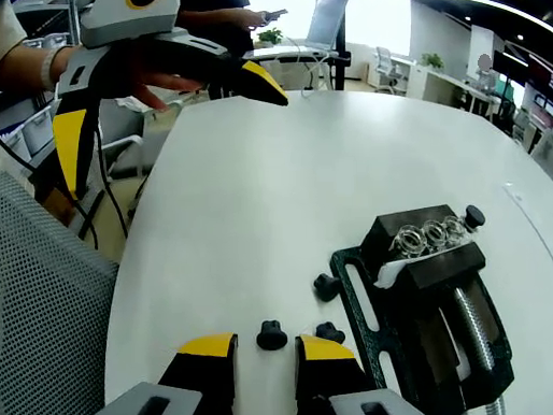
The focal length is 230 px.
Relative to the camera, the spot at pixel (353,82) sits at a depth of three hundred fifty-nine centimetres.
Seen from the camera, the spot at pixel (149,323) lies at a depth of thirteen centimetres.
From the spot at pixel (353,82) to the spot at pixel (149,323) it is four hundred forty-nine centimetres.
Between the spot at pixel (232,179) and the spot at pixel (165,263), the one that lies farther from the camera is the spot at pixel (232,179).
